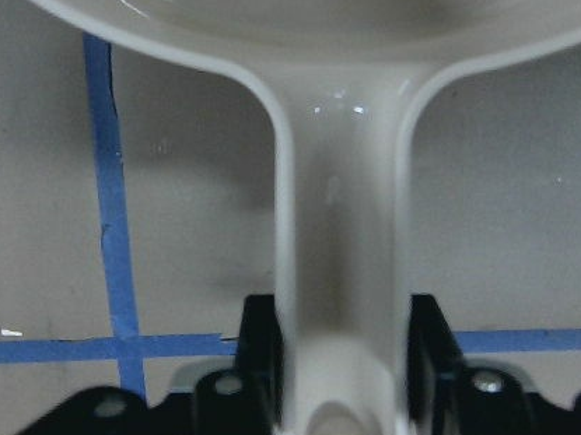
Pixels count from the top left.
Between the handle located at <340, 284> and pixel <462, 4>, the more distant from the lens is pixel <462, 4>.
Between pixel <368, 221> and pixel <282, 34>, the nearer to the camera turns out to be pixel <368, 221>.
The distance between the camera and pixel <186, 37> comes out to 16.9 centimetres.
Along the camera's viewing axis, pixel <431, 55> is 15.9 centimetres out.
